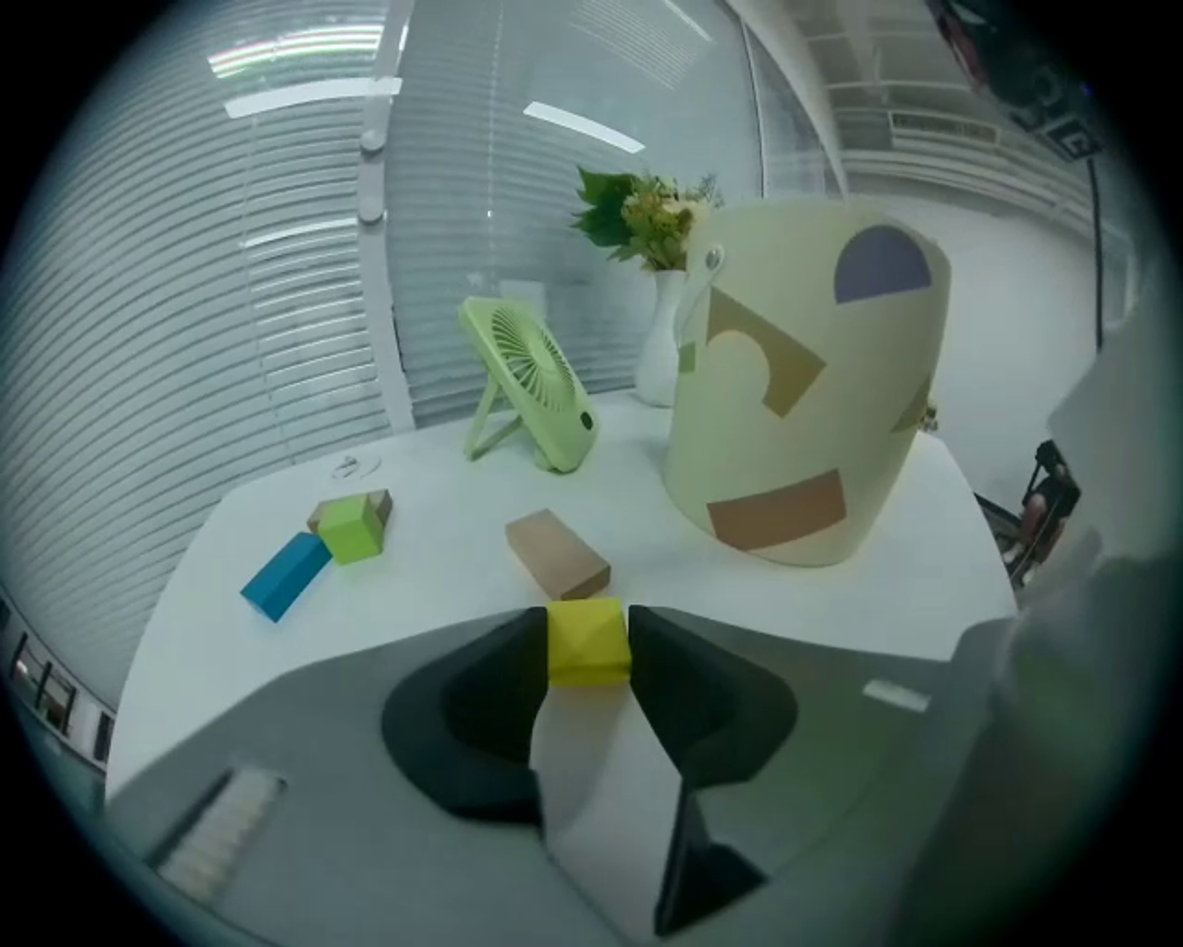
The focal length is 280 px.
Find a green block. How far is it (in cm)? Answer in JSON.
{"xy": [346, 528], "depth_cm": 13.1}
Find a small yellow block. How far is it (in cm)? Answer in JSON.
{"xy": [586, 642], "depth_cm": 9.7}
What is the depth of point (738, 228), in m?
0.10
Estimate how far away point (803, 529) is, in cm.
13.3
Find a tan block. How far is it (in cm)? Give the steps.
Location: (557, 553)
Edges: (534, 578), (578, 535)
Apparent size = √((578 - 534)² + (578 - 535)²) = 62 px
Physical size ≈ 3.3 cm
Depth = focal length · physical size / apparent size = 280 · 3.3 / 62 = 14.9 cm
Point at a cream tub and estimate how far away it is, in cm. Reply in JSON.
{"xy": [801, 380], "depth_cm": 10.6}
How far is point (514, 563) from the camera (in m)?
0.15
